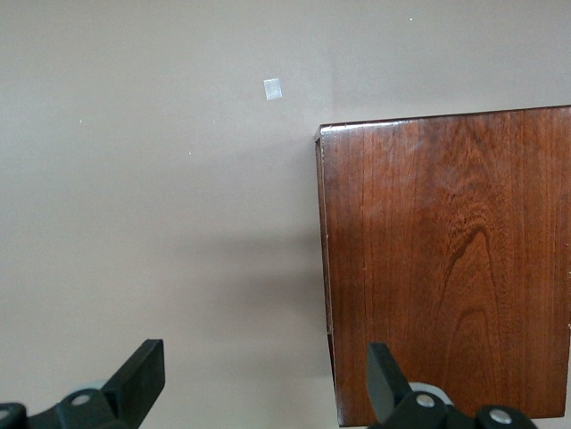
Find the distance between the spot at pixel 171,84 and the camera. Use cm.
53.7 centimeters
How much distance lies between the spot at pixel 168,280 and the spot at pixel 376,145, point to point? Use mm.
427 millimeters
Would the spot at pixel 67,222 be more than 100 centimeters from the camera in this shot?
nope
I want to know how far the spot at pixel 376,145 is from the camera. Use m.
0.341 meters
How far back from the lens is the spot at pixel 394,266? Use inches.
14.3 inches
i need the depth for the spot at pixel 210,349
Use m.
0.614 meters
